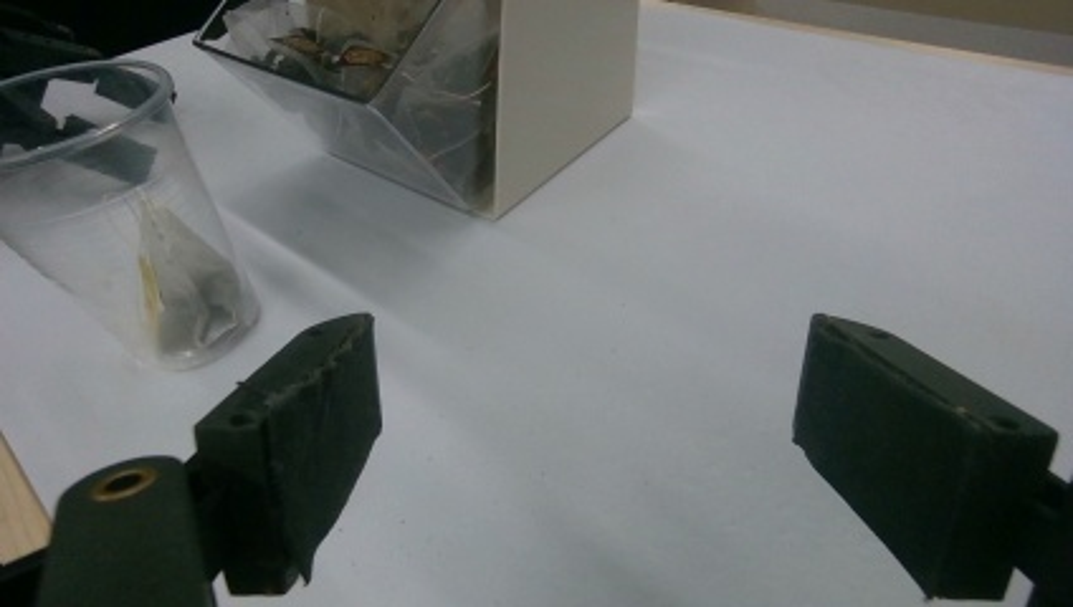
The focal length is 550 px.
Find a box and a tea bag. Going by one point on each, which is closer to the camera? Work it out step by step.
Box: pixel (502, 77), depth ≈ 22.4 cm
Tea bag: pixel (191, 284), depth ≈ 19.1 cm
Comparison: 19.1 < 22.4
Answer: tea bag
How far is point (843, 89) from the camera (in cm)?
33.4
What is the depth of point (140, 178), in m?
0.160
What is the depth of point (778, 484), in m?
0.165
